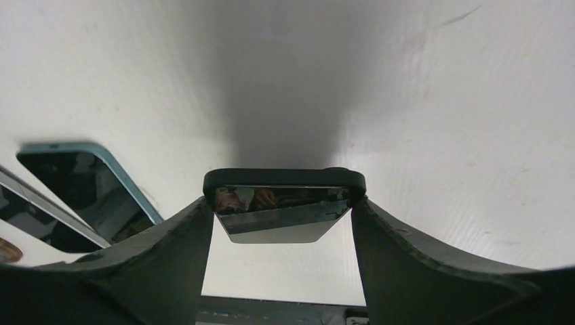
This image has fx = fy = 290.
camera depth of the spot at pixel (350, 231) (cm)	24.5
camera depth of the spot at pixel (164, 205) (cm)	24.7
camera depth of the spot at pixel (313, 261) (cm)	29.4
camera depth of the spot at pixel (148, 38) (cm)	13.9
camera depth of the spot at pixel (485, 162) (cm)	17.3
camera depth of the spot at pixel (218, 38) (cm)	13.6
